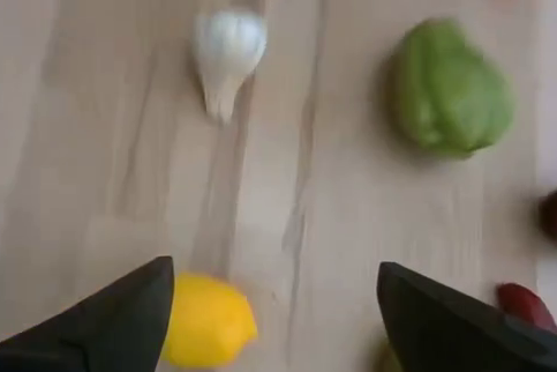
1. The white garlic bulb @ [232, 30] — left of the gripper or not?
yes
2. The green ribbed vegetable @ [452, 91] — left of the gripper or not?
no
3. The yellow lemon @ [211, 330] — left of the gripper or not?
yes
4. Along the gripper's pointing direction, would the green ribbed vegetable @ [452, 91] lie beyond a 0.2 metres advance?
no
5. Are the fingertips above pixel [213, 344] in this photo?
Yes.
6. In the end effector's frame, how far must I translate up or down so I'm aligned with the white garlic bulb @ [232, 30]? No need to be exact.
Up: 8 centimetres.
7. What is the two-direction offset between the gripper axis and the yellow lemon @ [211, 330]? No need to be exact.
Left: 3 centimetres, then down: 7 centimetres.
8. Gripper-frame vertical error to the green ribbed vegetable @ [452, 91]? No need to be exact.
Up: 4 centimetres.
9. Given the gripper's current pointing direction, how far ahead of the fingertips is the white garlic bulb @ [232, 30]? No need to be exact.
Roughly 15 centimetres.
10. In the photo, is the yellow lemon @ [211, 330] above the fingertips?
No.
